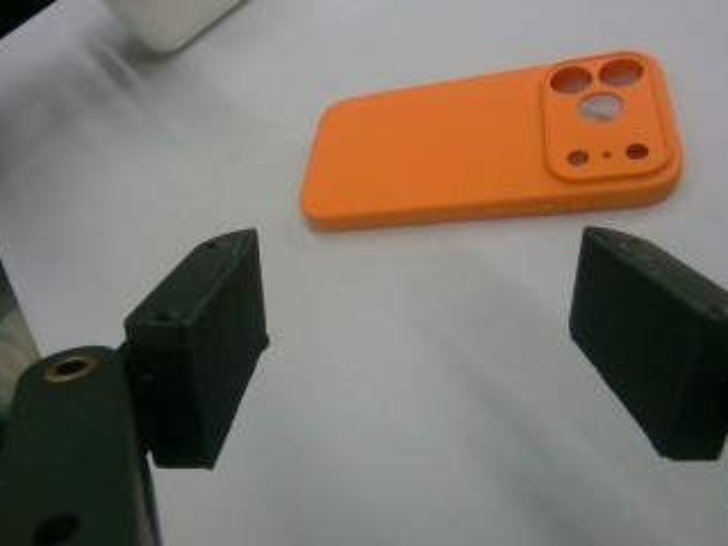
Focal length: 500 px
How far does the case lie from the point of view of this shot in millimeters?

209 millimetres.

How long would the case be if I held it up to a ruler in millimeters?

152 millimetres.

